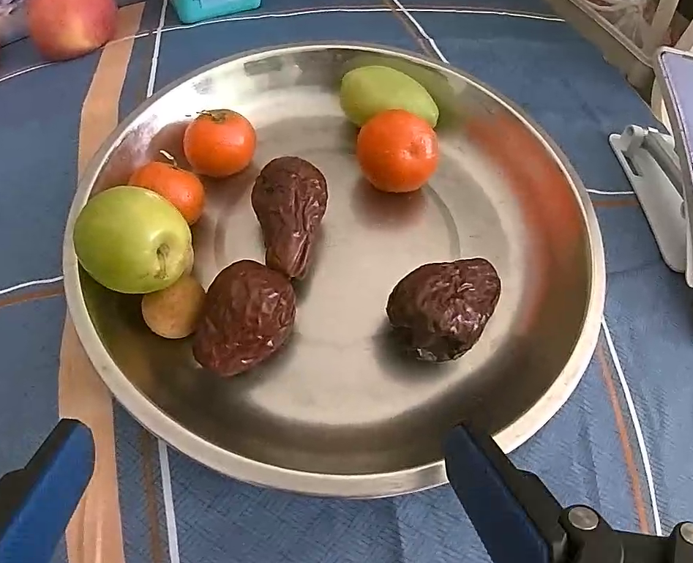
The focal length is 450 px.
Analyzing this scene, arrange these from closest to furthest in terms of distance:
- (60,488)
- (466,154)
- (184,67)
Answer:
1. (60,488)
2. (466,154)
3. (184,67)

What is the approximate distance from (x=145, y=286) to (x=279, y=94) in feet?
0.477

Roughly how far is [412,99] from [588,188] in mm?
117

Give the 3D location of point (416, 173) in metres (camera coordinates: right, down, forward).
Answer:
(0.032, -0.048, 0.196)

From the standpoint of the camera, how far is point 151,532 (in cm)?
13.1

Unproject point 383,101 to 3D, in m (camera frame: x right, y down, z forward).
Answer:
(0.020, -0.088, 0.209)

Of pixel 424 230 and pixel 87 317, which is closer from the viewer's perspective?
pixel 87 317

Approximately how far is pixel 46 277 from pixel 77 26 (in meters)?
0.207

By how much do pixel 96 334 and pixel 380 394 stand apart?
0.105m

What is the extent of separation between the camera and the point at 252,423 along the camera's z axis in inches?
5.80

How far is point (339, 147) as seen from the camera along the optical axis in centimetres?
23.0

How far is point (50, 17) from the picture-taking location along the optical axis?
0.767 feet

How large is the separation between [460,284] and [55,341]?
16.9 cm

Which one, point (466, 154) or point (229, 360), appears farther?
point (466, 154)

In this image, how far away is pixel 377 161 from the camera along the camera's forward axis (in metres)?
0.196

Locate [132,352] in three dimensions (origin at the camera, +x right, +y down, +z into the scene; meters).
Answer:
(-0.076, 0.025, 0.146)

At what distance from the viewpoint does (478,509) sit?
0.090 meters

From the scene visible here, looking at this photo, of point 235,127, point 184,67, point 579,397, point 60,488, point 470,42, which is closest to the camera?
point 60,488

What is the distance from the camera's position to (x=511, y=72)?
0.938 feet

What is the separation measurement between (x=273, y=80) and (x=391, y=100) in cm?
6.9

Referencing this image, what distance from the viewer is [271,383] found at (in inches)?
6.46

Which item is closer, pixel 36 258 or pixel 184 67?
pixel 36 258

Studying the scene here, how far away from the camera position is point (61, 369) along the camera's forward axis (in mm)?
158
